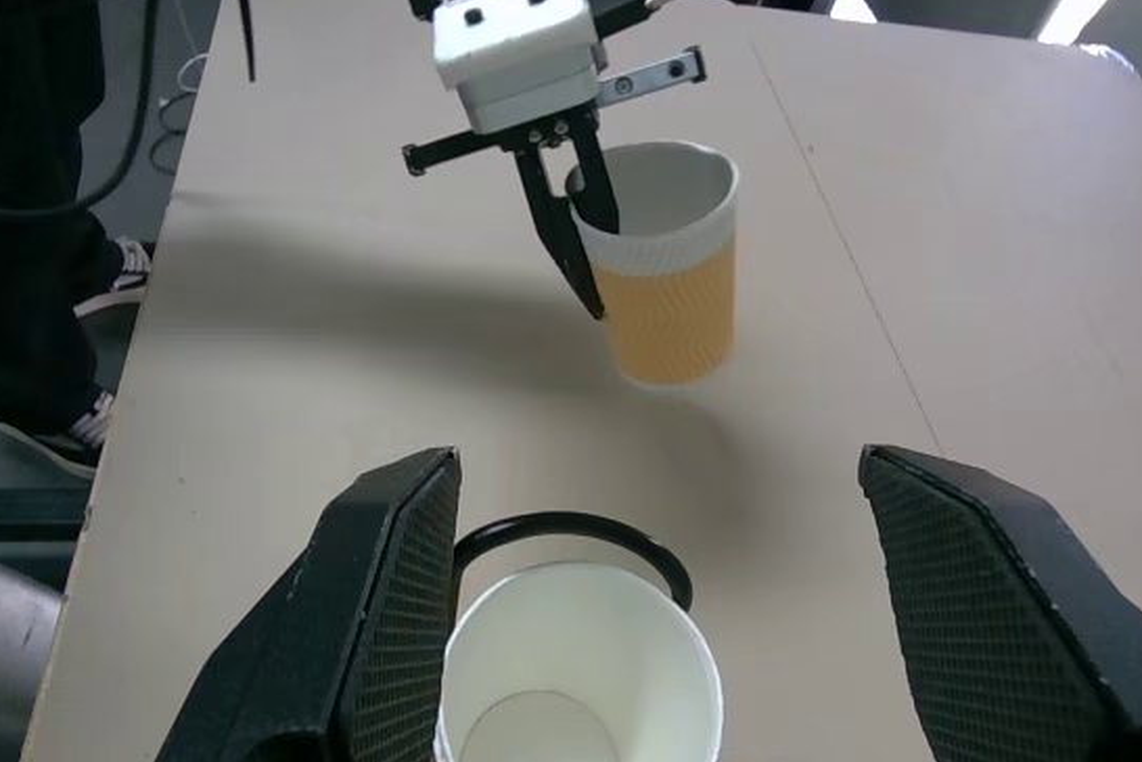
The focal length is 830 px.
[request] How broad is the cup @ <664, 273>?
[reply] 2.3in
